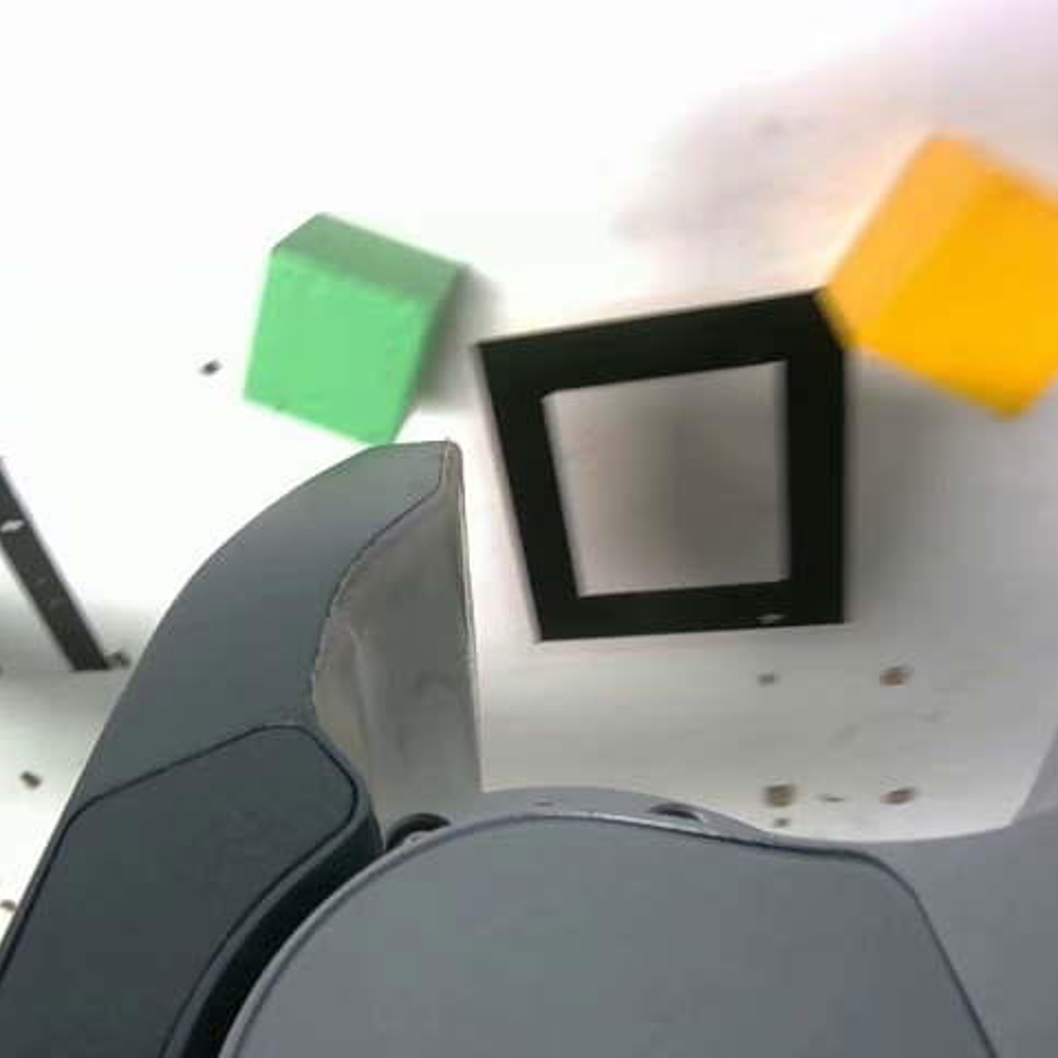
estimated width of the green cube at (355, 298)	1.6 in
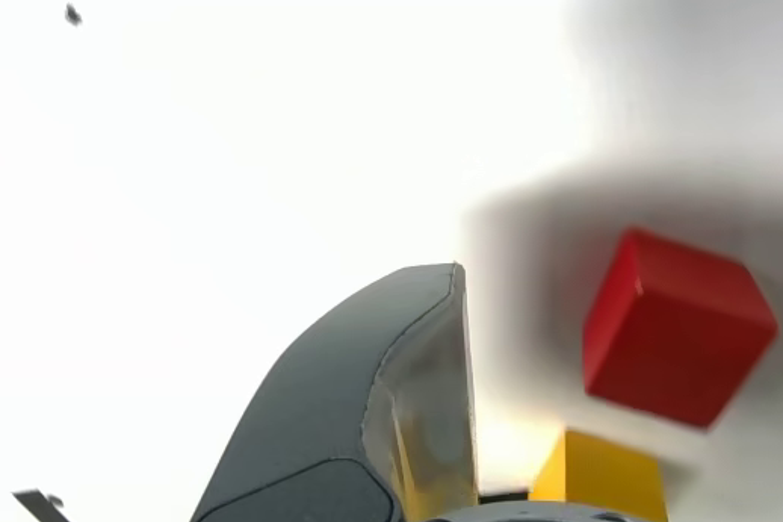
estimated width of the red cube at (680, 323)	2.0 in
